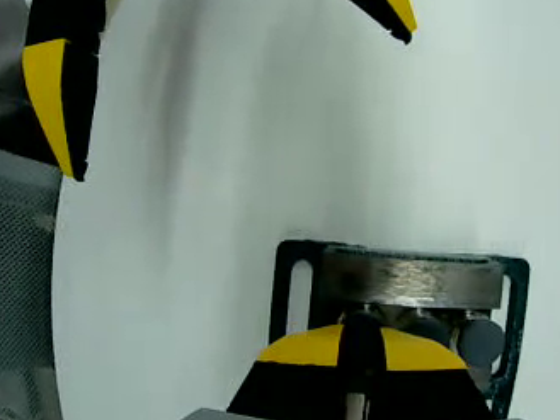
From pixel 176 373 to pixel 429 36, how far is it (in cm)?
26.4

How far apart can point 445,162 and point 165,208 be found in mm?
167

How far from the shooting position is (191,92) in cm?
22.3

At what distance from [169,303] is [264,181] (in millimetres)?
97

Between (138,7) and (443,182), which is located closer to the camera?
(443,182)

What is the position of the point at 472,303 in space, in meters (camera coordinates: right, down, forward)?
(0.077, 0.042, 0.132)

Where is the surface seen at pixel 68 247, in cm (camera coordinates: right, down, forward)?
(-15.9, 3.3, 23.8)

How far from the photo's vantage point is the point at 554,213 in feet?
0.530

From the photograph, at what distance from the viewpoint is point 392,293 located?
141 millimetres

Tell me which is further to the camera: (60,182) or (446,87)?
(60,182)

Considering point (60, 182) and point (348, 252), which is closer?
point (348, 252)

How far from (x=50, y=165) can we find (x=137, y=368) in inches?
6.38

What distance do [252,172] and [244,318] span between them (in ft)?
0.274

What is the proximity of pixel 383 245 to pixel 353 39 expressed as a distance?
0.125m

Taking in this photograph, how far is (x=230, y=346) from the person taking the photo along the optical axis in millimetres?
201

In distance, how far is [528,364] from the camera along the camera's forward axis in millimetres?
158

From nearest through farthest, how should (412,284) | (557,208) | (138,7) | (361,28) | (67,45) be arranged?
(67,45)
(412,284)
(557,208)
(361,28)
(138,7)

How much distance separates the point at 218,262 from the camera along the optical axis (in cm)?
20.7

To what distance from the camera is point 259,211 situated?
20.4cm

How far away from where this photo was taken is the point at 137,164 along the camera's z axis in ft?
0.747

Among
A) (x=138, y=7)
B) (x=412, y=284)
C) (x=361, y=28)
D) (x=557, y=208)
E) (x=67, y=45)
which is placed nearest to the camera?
(x=67, y=45)

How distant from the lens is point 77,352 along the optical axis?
23.0 centimetres

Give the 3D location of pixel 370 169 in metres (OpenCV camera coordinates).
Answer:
(0.049, -0.022, 0.191)
